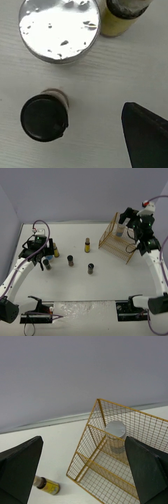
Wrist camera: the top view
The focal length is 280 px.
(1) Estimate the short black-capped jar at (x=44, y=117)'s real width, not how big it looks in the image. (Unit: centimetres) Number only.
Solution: 4.0
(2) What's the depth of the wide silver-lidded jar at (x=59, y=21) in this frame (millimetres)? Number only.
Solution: 188
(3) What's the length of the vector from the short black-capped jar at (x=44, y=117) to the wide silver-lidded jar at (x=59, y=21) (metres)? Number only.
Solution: 0.085
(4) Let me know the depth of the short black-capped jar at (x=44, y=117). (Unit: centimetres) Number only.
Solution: 23.4
